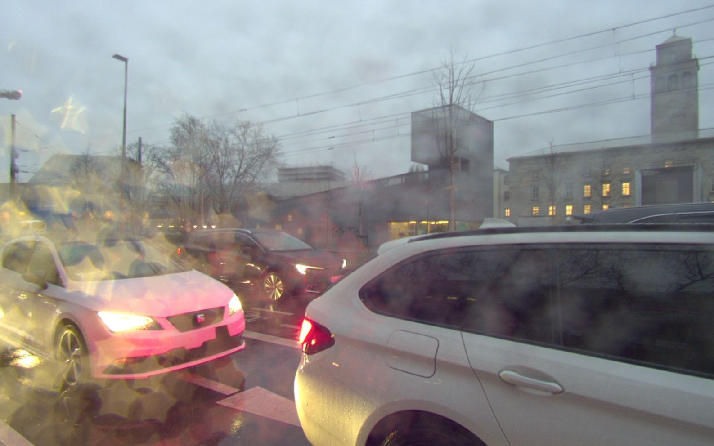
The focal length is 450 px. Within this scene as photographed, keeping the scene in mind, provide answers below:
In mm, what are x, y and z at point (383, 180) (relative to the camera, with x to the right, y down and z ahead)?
(2775, -4348, 47966)

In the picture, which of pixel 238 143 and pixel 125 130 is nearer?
pixel 125 130

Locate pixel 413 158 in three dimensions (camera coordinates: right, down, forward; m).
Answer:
(5.63, -6.29, 45.67)

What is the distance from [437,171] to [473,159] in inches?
147

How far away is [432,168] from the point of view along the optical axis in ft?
159

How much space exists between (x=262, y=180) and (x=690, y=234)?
255 ft

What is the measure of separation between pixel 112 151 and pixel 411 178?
51474mm

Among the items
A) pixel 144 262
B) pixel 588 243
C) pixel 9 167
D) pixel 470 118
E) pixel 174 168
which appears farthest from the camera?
pixel 174 168

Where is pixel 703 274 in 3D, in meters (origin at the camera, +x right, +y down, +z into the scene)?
(1.24, 0.18, 1.70)

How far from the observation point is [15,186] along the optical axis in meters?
28.3

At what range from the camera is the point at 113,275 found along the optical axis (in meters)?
5.72

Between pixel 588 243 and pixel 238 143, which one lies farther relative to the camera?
pixel 238 143

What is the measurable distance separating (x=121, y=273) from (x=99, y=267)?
0.93 m

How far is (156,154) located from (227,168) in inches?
453

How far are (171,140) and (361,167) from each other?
46.0 metres

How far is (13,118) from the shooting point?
31.9 metres

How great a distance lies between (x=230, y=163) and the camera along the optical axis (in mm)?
71386

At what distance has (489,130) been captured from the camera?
49.7 meters

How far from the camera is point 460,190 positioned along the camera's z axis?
4415 centimetres

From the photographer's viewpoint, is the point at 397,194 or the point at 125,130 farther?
the point at 397,194

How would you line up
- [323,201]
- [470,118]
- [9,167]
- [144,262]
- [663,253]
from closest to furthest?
[663,253], [144,262], [470,118], [9,167], [323,201]

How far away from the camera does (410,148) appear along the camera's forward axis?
4588 centimetres

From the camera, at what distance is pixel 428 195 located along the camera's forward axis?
44656 mm
